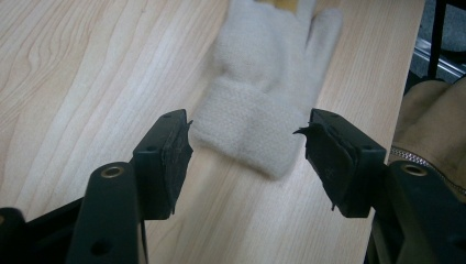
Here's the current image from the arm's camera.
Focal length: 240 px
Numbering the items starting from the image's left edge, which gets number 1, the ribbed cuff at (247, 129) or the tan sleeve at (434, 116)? the ribbed cuff
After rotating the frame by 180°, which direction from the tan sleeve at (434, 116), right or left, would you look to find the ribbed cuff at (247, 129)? right
